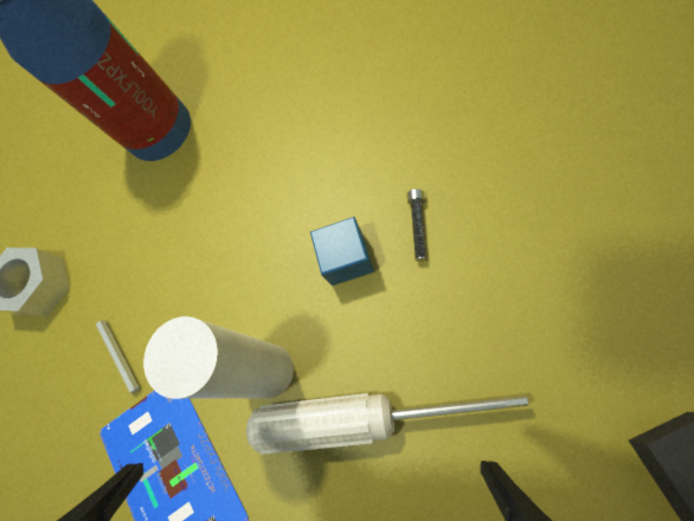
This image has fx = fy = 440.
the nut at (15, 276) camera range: 28 cm
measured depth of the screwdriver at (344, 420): 20 cm
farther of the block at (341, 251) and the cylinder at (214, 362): the block
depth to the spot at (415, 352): 22 cm
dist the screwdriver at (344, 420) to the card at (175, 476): 10 cm
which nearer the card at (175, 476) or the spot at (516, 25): the card at (175, 476)
